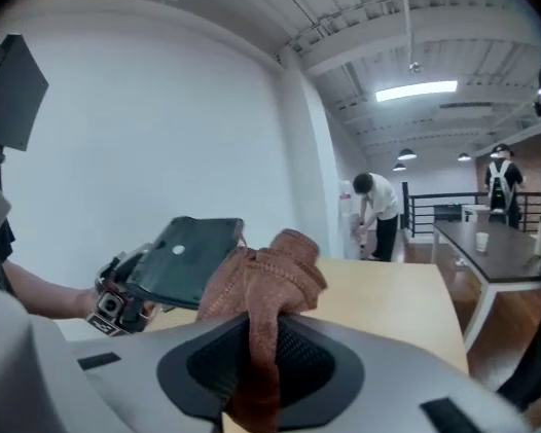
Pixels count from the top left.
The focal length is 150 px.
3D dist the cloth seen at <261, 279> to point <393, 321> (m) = 0.501
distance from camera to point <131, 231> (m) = 0.519
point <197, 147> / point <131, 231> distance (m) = 0.559
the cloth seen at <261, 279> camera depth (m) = 0.094
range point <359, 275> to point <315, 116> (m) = 1.567
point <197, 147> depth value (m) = 0.797
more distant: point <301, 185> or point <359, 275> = point <301, 185>
